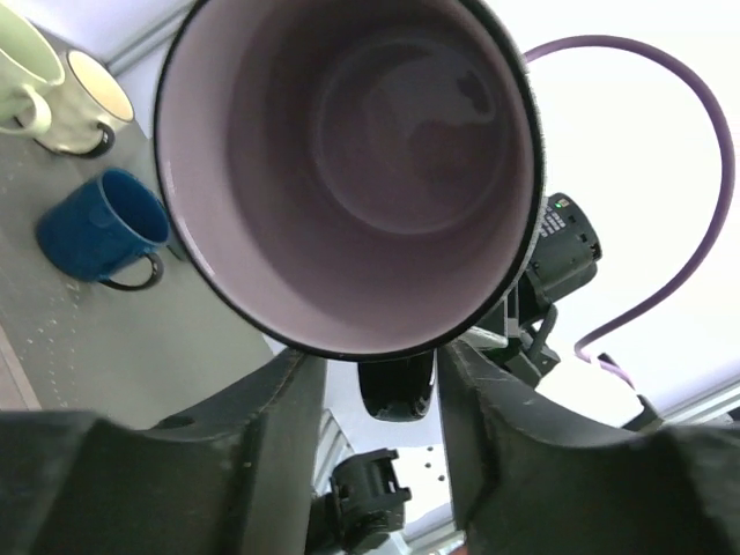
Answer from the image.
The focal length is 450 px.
By how much, and which way, is the dark blue mug off to the side of the gripper in m? left by 0.244 meters
Determine the left-right offset of the handle located at 157,266 from the fingertips. (in m) left by 0.220 meters
How far ahead along the tool axis is the handle located at 157,266 from the TCP in m? 0.212 meters
If the hand keeps moving straight where it points, how far until the fingertips are level with the dark blue mug in m? 0.216 meters
